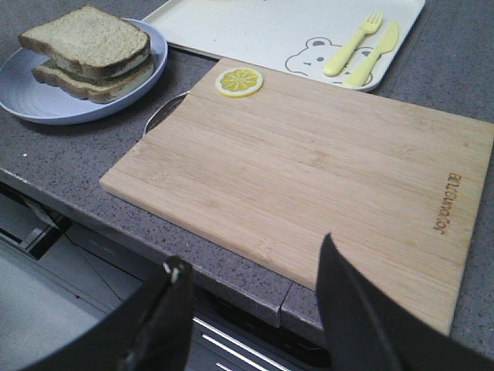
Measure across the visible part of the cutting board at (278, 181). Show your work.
Physical size ≈ 32.7 cm
Endpoints: (134, 146), (471, 229)
Apparent size = √((471 − 134)² + (229 − 146)²) = 347 px
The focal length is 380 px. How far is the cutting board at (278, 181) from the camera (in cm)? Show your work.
Depth = focal length × physical size ÷ apparent size = 380 × 32.7 ÷ 347 = 35.8 cm
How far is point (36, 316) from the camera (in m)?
1.097
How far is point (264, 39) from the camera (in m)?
0.556
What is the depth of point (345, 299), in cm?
8.6
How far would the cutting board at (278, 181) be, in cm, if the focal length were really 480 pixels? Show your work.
Depth = focal length × physical size ÷ apparent size = 480 × 32.7 ÷ 347 = 45.2 cm
